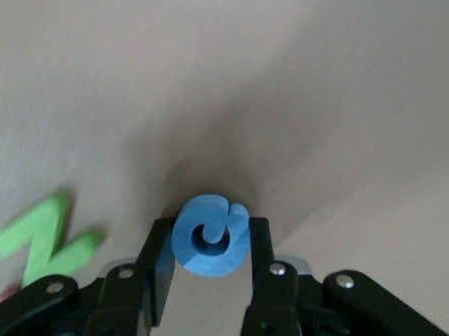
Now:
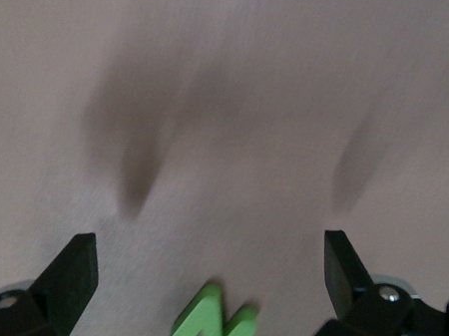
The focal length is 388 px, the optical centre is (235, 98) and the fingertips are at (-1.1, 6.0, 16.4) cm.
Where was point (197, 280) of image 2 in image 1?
[46, 183]
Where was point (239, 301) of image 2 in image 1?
[87, 221]
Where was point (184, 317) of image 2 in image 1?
[18, 220]
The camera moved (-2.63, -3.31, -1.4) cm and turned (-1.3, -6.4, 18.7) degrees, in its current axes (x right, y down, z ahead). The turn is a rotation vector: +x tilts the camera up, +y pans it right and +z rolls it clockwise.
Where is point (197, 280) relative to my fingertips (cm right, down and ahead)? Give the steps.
Same point in image 1: (46, 183)
Lens distortion: small
With the camera's turn undone = (46, 183) rotated by (1.3, 6.4, -18.7) degrees = (131, 217)
Disparity in x = 131 − 197 = -66 px
Pixels from centre = 131 − 235 = -104 px
Depth = (focal length × move right − pixels from centre × move ahead) ÷ disparity = (388 × (-2.63) − (-104) × (-1.4)) ÷ (-66) = (-1020.44 − 145.6) ÷ (-66) = -1166.04 ÷ (-66) = 17.7 cm
Right of the camera = (x − centre x) × depth ÷ focal length = (197 − 235) × 17.7 ÷ 388 = -1.7 cm
Down from the camera = (y − centre y) × depth ÷ focal length = (280 − 98) × 17.7 ÷ 388 = 8.3 cm
Offset = (right, down, depth) − fingertips = (-1.7, 8.3, 17.7) − (-1.1, 6.0, 16.4) = (-0.6, 2.3, 1.3) cm
Between the fingers? no
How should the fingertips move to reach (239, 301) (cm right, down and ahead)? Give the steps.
Same point in image 1: (87, 221)
Lens distortion: small
With the camera's turn undone = (87, 221) rotated by (1.3, 6.4, -18.7) degrees = (178, 241)
Disparity in x = 178 − 239 = -61 px
Pixels from centre = 178 − 235 = -57 px
Depth = (focal length × move right − pixels from centre × move ahead) ÷ disparity = (388 × (-2.63) − (-57) × (-1.4)) ÷ (-61) = (-1020.44 − 79.8) ÷ (-61) = -1100.24 ÷ (-61) = 18.0 cm
Right of the camera = (x − centre x) × depth ÷ focal length = (239 − 235) × 18.0 ÷ 388 = 0.2 cm
Down from the camera = (y − centre y) × depth ÷ focal length = (301 − 98) × 18.0 ÷ 388 = 9.4 cm
Offset = (right, down, depth) − fingertips = (0.2, 9.4, 18.0) − (-1.1, 6.0, 16.4) = (1.3, 3.4, 1.6) cm
Between the fingers? no
